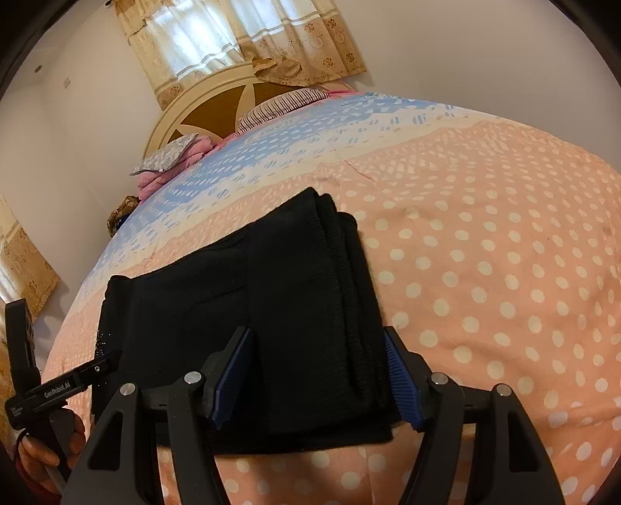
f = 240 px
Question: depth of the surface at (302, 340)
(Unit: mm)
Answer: 104 mm from the camera.

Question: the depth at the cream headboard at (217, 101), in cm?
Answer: 130 cm, roughly.

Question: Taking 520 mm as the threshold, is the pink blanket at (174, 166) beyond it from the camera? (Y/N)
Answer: Y

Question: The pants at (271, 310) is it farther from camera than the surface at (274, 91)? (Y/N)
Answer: N

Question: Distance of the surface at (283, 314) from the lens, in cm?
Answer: It's 12 cm away.

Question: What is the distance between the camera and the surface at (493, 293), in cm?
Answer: 10 cm, roughly.

